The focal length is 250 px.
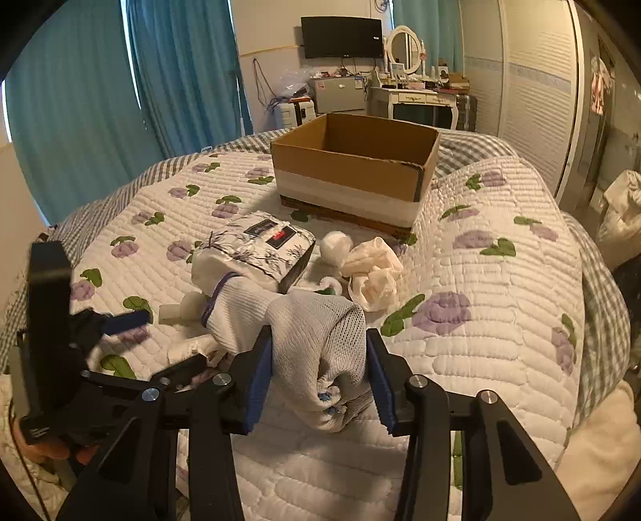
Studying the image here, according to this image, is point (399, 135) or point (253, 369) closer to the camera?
point (253, 369)

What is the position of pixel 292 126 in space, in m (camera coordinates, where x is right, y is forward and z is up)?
(-0.207, 1.621, 1.065)

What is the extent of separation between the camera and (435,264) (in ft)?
0.72

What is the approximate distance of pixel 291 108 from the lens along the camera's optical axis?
152.4cm

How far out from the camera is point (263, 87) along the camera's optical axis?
5.420ft

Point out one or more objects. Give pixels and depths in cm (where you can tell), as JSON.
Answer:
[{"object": "white ball", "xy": [336, 245], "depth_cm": 25.2}, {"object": "flower-print quilt", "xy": [480, 281], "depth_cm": 16.8}, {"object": "open cardboard box", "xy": [352, 168], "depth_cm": 28.1}, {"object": "dark cuff", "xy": [219, 288], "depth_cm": 15.5}, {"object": "floral fabric pack", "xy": [260, 249]}]

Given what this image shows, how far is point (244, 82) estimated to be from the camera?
62.48 inches

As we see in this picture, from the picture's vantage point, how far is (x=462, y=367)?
4.40 inches

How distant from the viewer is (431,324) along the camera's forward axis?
15.1 cm

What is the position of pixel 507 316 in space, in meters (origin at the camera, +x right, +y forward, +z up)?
(0.126, 0.129, -0.032)

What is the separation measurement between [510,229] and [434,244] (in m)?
0.10

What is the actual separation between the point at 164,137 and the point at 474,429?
249.2cm

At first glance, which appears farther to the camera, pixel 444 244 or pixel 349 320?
pixel 444 244

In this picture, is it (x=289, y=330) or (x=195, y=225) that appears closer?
(x=289, y=330)

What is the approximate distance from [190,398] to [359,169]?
28.1cm

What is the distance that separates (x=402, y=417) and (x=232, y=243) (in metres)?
0.18

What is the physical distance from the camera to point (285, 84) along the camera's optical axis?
153.5 cm

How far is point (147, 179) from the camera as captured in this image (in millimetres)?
463
